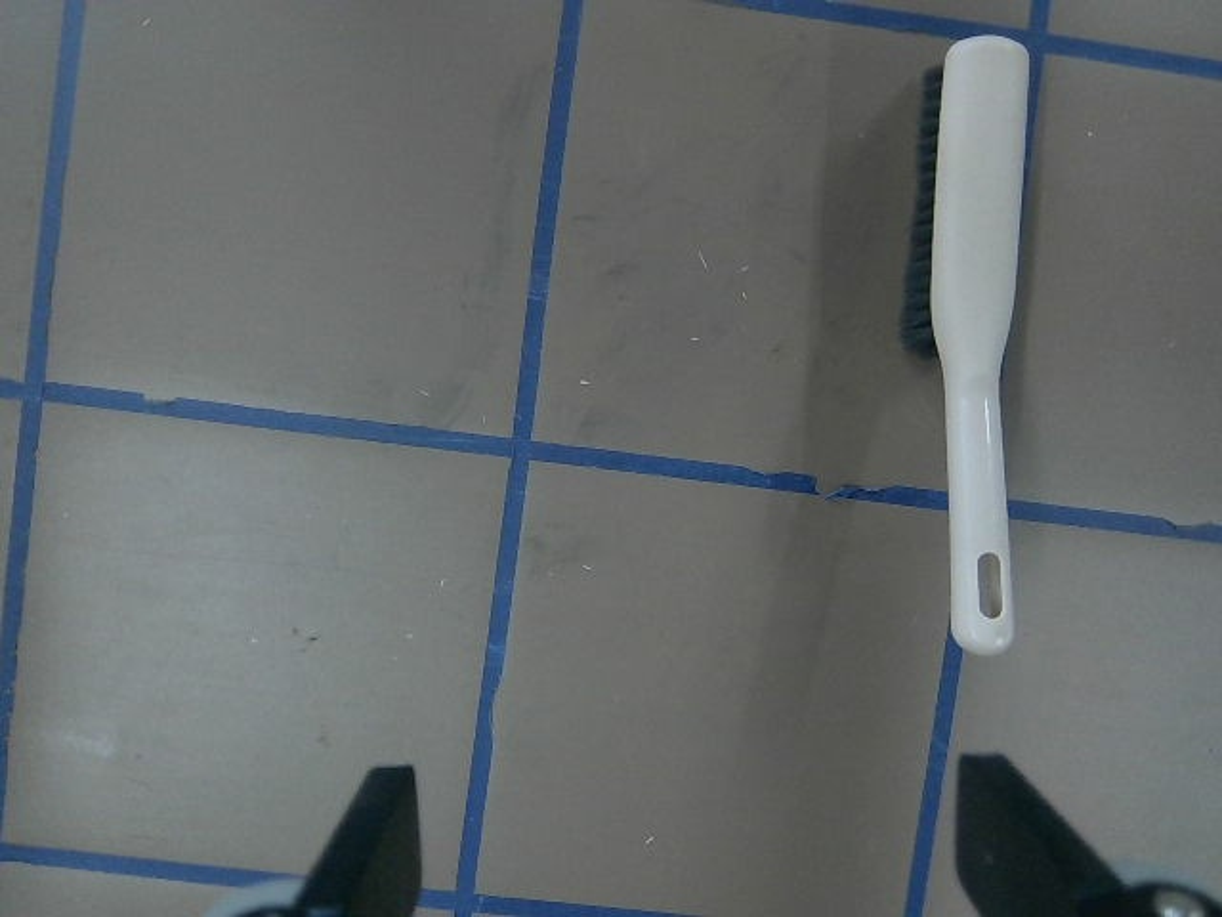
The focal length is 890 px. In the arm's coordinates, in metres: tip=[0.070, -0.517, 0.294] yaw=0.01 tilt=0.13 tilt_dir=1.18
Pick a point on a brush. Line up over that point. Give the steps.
Brush: pixel (974, 115)
Spot straight below the gripper: (616, 580)
Error right in the picture ~ 0.164 m
Error up in the picture ~ 0.211 m
Picture right, in the arm's axes = (cos(yaw), sin(yaw)) = (cos(0.01), sin(0.01)) = (1.000, 0.010)
Picture up, in the arm's axes = (-sin(yaw), cos(yaw)) = (-0.010, 1.000)
Move = error right * picture right + error up * picture up = 0.164 * (1.000, 0.010) + 0.211 * (-0.010, 1.000) = (0.162, 0.213) m
Goal = tip + move = (0.070, -0.517) + (0.162, 0.213) = (0.232, -0.304) m
Distance to move = sqrt(0.162**2 + 0.213**2) = 0.268 m
Lined up already (within 0.02 m)? 0.268 >= 0.02, so no
